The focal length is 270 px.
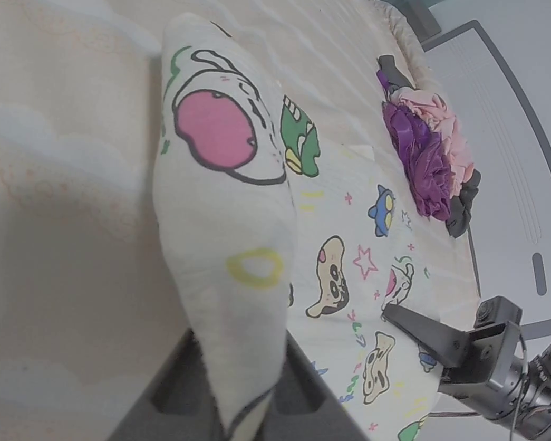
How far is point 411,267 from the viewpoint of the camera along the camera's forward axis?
0.784 feet

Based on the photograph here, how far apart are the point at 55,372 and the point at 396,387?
0.204m

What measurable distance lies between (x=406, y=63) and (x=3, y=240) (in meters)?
1.220

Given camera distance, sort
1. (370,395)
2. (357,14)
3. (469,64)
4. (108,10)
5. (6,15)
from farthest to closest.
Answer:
(469,64) > (357,14) > (370,395) > (108,10) > (6,15)

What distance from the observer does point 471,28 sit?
42.37 inches

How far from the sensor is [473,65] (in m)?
1.073

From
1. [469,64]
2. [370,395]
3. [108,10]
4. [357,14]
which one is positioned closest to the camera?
[108,10]

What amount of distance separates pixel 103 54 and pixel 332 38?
367mm

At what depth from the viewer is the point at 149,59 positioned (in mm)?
115

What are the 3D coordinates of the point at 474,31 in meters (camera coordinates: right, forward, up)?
(1.101, 1.068, 0.921)

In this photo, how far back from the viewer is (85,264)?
0.083 m

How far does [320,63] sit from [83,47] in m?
0.265

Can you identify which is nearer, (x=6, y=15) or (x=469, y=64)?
(x=6, y=15)

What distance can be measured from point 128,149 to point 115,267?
0.049m

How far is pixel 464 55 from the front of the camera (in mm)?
1107

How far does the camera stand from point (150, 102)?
113 millimetres

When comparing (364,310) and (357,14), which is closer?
(364,310)

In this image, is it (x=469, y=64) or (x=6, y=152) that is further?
(x=469, y=64)

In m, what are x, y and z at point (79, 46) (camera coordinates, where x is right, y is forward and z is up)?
(-0.087, 0.086, 0.075)

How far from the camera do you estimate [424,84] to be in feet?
2.816

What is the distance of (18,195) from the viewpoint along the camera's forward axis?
6.7 centimetres

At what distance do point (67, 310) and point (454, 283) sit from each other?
793 mm

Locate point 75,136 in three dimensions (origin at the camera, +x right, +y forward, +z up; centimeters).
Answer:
(-7.7, 8.5, 3.0)
